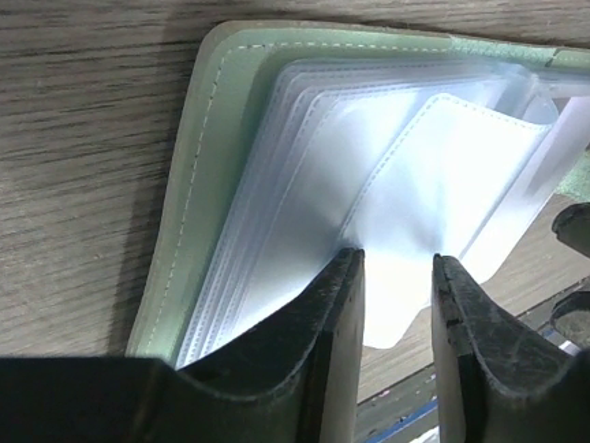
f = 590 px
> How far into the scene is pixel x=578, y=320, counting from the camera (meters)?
Approximately 0.156 m.
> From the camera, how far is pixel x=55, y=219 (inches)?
4.3 in, roughly.
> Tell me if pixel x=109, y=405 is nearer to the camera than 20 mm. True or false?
false
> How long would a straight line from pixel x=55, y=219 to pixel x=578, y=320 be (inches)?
5.2 in
